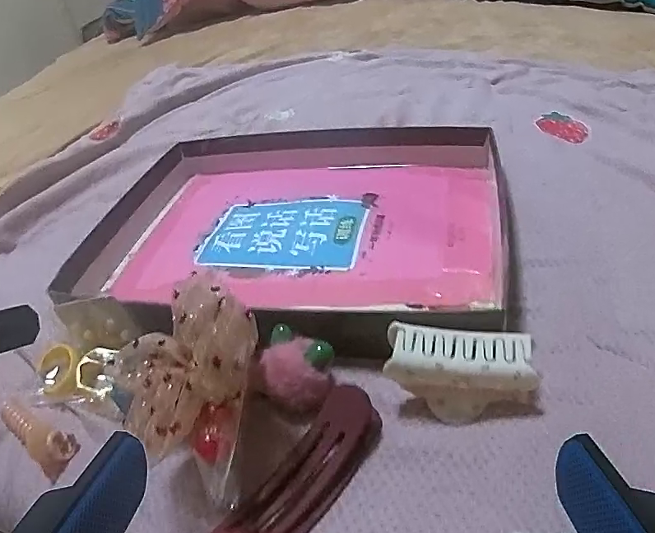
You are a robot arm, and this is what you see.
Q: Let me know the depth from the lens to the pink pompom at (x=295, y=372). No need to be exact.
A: 25 centimeters
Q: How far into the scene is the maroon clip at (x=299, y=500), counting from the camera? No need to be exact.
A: 22 centimeters
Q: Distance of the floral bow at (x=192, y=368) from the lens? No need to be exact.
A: 22 centimeters
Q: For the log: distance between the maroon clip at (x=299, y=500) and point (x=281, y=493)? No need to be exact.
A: 1 centimeter
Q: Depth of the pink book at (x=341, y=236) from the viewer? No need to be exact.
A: 37 centimeters
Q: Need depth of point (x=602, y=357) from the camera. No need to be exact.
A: 25 centimeters
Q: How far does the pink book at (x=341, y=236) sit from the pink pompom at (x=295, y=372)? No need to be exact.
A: 15 centimeters
